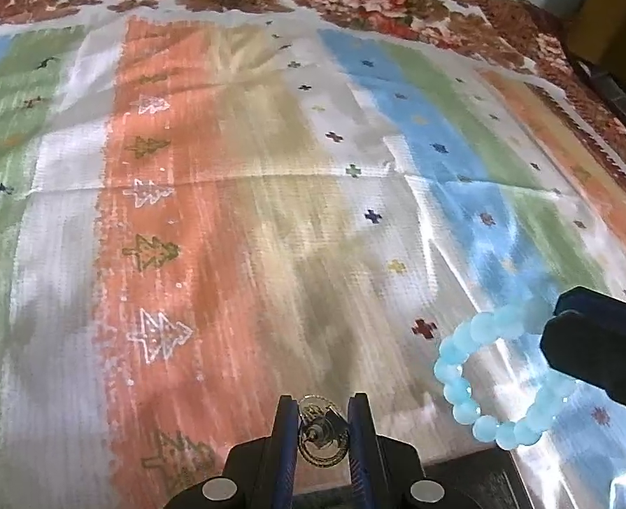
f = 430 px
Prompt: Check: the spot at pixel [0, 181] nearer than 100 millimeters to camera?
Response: no

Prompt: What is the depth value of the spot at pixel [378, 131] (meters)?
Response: 0.478 meters

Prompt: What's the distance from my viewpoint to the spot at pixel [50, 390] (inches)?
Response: 8.2 inches

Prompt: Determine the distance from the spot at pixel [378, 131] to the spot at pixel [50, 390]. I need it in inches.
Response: 16.3 inches

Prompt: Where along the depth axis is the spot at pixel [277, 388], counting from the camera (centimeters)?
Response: 25.7 centimeters

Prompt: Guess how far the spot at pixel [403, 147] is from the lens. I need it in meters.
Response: 0.471 meters

